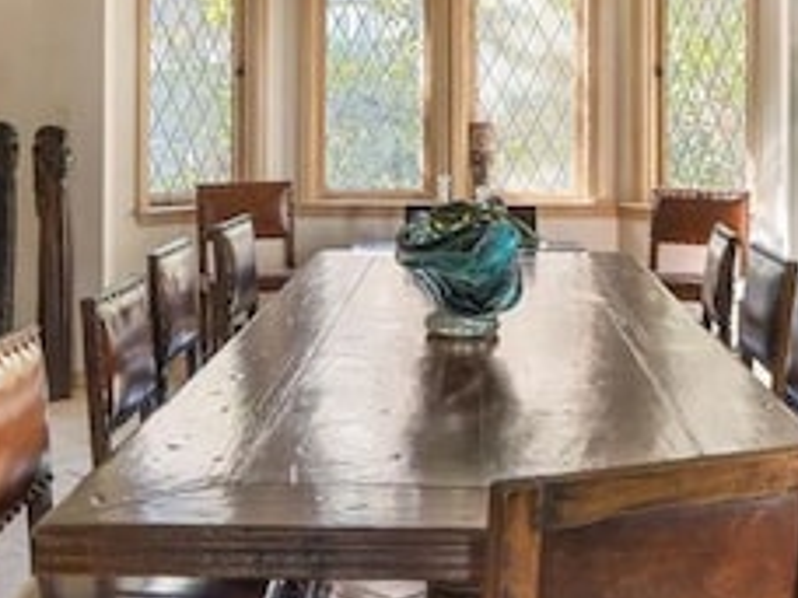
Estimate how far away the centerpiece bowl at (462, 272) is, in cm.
273.4
